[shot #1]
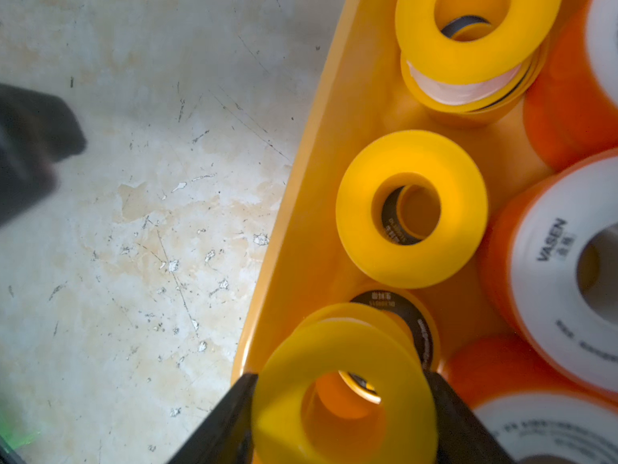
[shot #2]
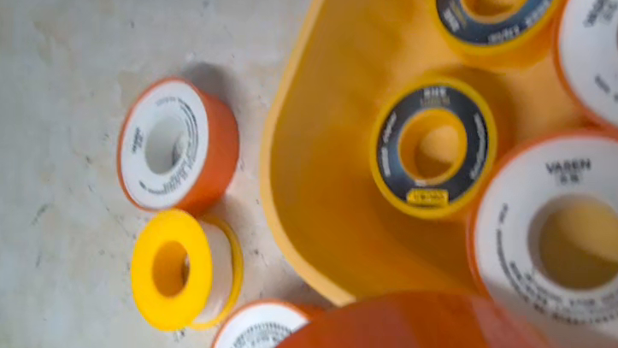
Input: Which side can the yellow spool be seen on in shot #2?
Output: left
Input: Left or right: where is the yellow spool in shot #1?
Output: right
